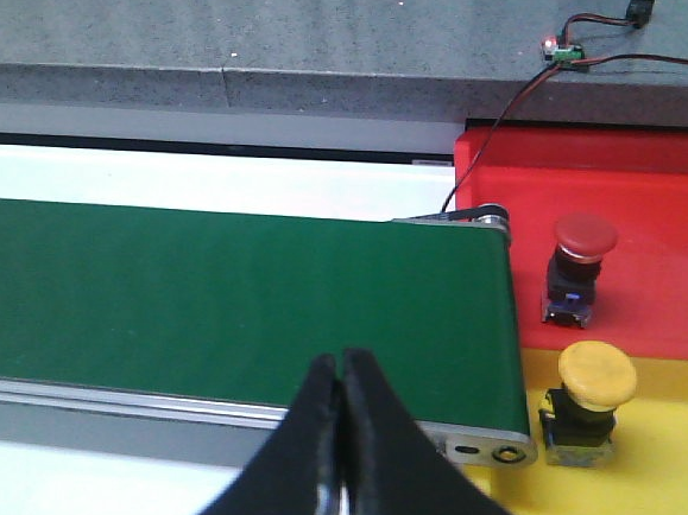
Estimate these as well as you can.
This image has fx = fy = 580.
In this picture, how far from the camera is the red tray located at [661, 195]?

51.9cm

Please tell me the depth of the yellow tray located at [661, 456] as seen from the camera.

34.9cm

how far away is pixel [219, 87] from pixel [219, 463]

33.1cm

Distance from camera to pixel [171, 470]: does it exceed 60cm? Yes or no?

No

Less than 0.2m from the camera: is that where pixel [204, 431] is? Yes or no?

No

